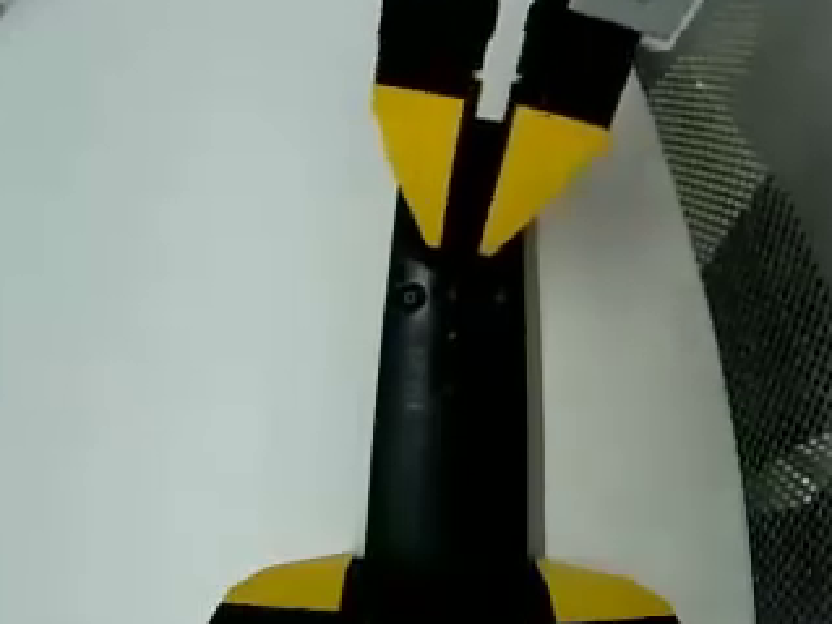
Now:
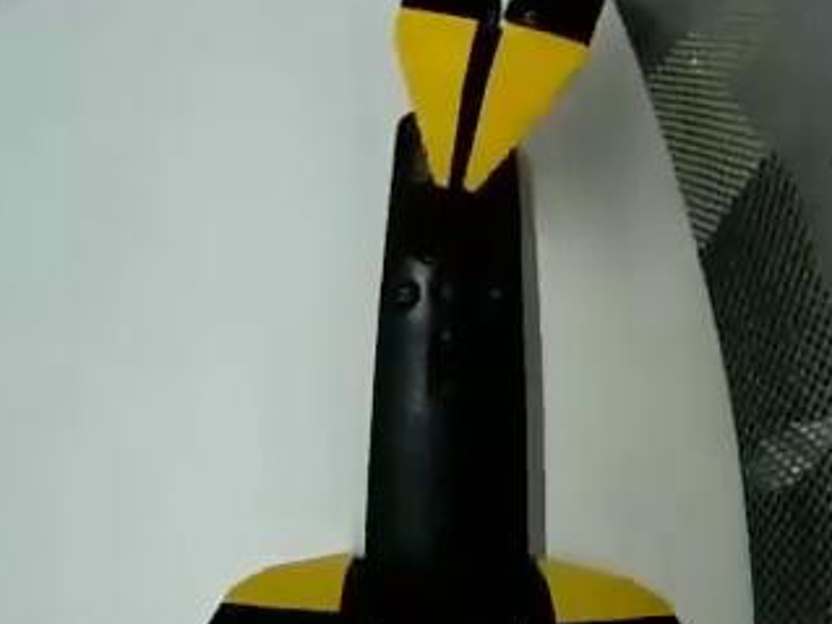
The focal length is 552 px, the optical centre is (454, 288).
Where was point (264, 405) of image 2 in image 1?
[270, 409]
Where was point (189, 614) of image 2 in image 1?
[190, 616]
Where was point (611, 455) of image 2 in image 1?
[610, 458]
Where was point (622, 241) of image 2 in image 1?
[620, 250]
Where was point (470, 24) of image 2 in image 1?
moved
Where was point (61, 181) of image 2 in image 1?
[73, 192]
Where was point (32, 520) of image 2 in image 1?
[38, 520]
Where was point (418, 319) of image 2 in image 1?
[422, 321]
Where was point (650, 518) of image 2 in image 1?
[649, 520]
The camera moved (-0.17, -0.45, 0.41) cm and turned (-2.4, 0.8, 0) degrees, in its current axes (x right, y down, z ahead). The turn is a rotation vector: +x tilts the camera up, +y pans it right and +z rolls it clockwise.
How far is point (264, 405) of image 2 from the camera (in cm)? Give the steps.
Same point in image 1: (270, 409)
Lens distortion: too large to triangulate
Depth ≈ 14.0 cm
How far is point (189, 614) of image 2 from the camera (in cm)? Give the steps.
Same point in image 1: (190, 616)
Lens distortion: too large to triangulate
Depth ≈ 11.4 cm
